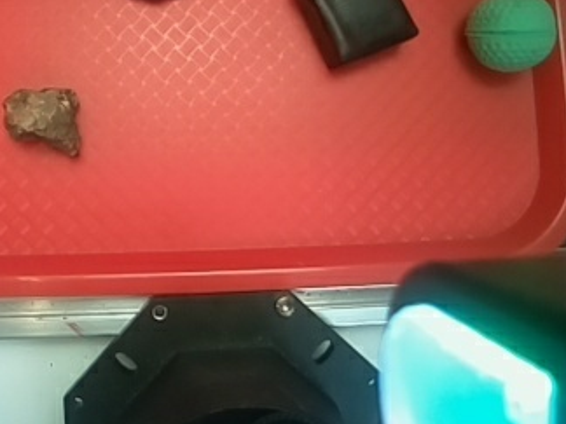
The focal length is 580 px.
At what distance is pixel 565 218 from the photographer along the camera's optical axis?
300mm

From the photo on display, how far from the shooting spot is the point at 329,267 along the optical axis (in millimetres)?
274

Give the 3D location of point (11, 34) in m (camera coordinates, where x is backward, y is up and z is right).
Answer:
(-0.261, 0.087, -0.133)

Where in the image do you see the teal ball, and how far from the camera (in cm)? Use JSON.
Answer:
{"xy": [510, 30], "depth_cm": 27.6}

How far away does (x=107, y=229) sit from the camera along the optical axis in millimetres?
271

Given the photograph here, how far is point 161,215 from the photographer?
27.6 cm

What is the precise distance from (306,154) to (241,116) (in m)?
0.04

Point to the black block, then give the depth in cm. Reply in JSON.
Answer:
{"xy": [357, 7], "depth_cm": 27.0}

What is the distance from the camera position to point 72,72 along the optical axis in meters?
0.27

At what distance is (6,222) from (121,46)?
0.10 meters

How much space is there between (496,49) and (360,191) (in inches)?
3.64

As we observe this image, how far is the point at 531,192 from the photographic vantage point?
31.0 centimetres

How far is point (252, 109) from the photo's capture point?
0.28 metres

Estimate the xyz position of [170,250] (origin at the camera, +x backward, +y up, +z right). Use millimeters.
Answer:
(-277, -19, -53)

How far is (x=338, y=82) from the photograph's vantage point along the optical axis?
291 mm

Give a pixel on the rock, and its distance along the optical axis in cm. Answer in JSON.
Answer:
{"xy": [46, 119], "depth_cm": 25.0}

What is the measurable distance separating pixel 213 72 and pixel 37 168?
99 mm
